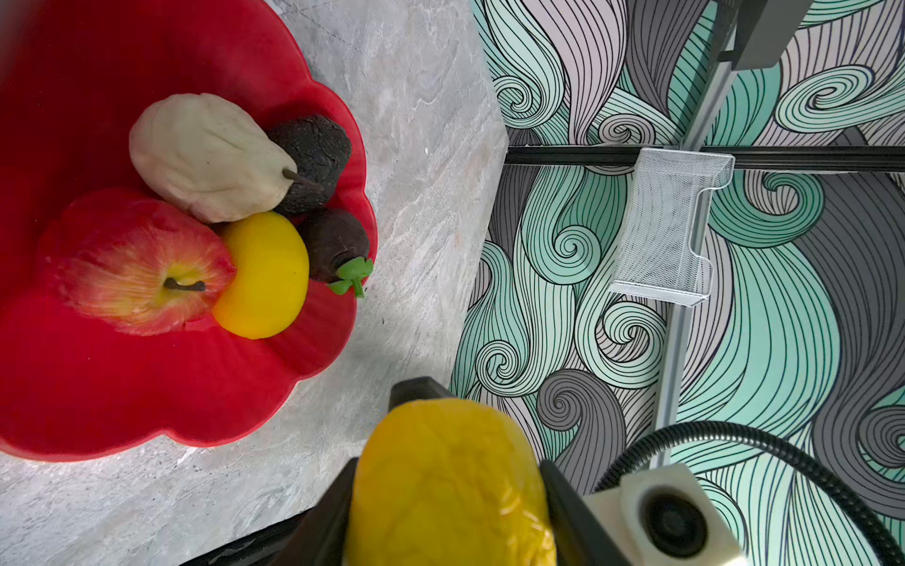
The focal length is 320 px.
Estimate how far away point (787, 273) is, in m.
0.570
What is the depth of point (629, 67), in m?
0.548
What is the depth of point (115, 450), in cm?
15.9
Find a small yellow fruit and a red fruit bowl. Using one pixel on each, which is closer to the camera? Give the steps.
Small yellow fruit: pixel (448, 488), depth: about 6.9 cm
Red fruit bowl: pixel (99, 390), depth: about 16.7 cm
Comparison: 6.9 < 16.7
Closer to the camera: small yellow fruit
